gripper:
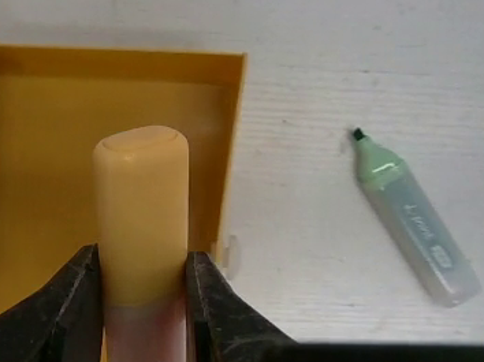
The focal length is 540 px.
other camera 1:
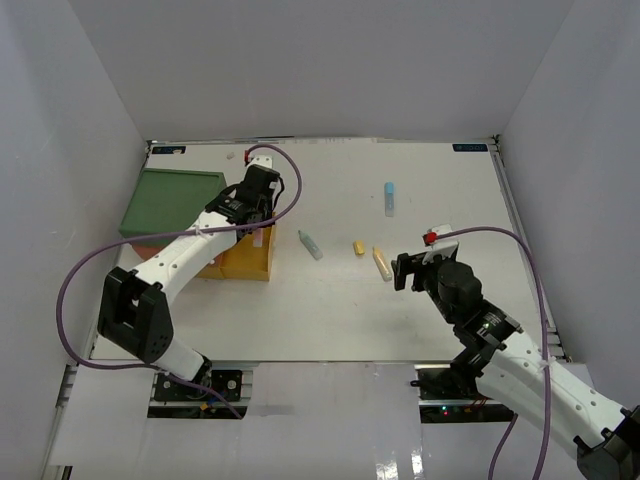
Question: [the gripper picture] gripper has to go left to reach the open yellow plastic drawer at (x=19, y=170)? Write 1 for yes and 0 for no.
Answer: 1

